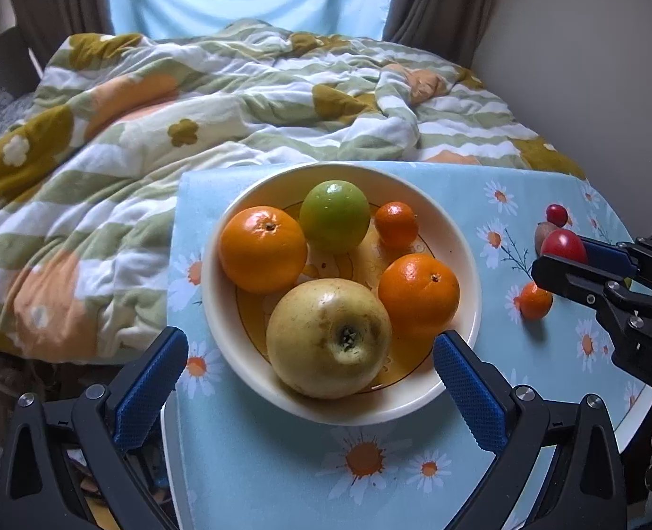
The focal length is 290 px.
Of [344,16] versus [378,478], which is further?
[344,16]

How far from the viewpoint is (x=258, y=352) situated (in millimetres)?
182

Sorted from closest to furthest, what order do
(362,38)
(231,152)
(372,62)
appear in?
(231,152), (372,62), (362,38)

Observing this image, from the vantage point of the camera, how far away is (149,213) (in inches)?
16.71

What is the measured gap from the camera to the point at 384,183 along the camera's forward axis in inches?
9.45

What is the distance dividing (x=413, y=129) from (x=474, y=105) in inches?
17.51

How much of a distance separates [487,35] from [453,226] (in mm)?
1374

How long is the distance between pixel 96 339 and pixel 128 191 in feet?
0.944

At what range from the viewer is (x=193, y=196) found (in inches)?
9.62

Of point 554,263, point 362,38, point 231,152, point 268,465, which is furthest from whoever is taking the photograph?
point 362,38

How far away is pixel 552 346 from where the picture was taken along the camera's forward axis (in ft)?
0.725

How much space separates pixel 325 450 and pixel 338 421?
0.043 m

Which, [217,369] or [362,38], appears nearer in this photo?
[217,369]

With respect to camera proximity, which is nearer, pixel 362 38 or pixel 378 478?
pixel 378 478

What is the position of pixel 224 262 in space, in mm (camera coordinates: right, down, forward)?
(-63, -1, 174)

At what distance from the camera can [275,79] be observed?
608 millimetres

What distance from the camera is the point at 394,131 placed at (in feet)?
1.669

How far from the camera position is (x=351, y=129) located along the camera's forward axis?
21.00 inches

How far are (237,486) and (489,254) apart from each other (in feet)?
0.963

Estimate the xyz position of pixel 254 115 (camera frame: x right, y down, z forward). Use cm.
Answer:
(-15.3, -32.2, 55.9)

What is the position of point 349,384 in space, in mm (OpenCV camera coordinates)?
(12, 62, 141)

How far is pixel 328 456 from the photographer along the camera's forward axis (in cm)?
16.4

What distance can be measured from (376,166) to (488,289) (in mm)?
171
